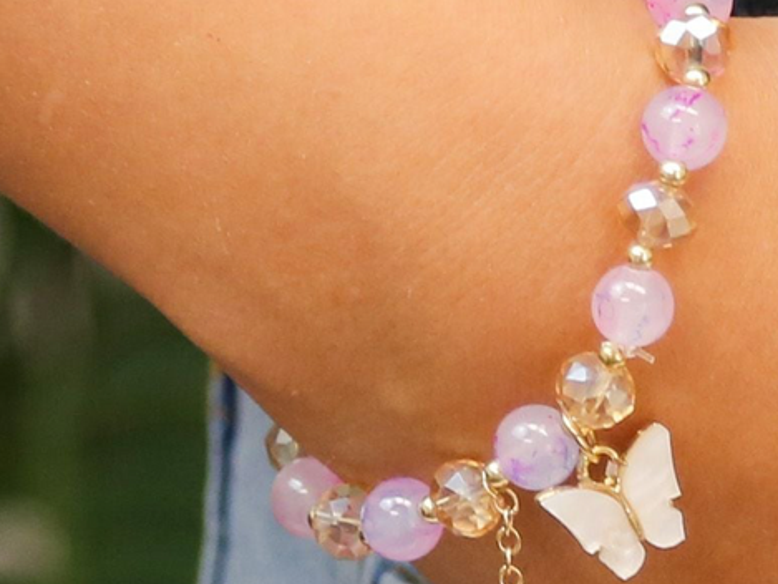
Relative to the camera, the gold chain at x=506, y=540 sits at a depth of 19.0 cm.
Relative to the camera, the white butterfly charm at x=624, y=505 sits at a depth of 18.2 cm.
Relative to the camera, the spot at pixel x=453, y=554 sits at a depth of 19.6 cm.
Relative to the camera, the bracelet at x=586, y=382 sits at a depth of 18.2 cm.
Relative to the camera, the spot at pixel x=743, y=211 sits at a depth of 18.4 cm.
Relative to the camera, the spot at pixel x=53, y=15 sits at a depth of 17.4 cm.
